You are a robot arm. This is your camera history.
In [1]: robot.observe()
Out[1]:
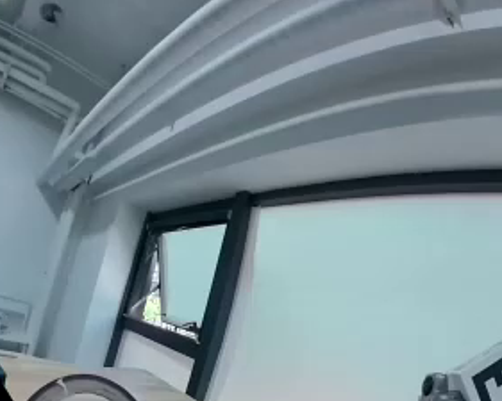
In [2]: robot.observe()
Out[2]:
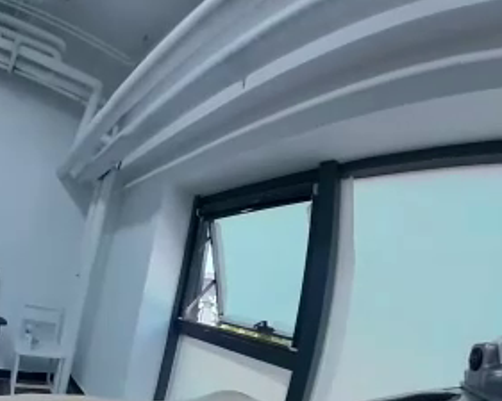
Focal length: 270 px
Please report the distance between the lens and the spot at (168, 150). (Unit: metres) 1.87 m
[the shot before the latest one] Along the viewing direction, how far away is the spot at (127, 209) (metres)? 2.02 m
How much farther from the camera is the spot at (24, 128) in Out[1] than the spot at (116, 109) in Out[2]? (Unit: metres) 0.88 m
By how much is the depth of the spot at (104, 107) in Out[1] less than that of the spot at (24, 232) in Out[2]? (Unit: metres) 0.43 m
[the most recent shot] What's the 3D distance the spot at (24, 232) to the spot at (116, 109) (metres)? 1.45 m
